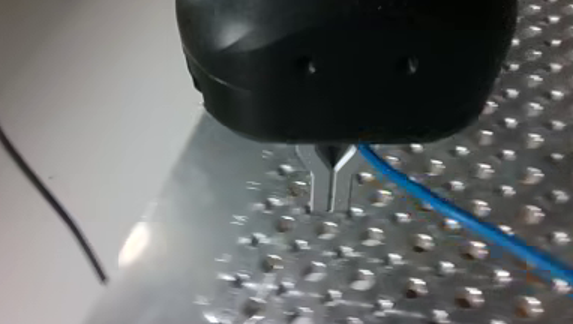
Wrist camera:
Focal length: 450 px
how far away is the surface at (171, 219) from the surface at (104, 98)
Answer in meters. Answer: My estimate is 0.129 meters.
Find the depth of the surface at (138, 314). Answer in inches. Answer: Roughly 7.7 inches from the viewpoint.
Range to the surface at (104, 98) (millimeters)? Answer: 310 millimeters, roughly.
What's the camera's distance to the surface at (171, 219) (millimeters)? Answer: Approximately 224 millimeters.
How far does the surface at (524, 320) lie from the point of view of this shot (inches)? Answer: It's roughly 6.3 inches from the lens.
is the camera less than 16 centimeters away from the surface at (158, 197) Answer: no
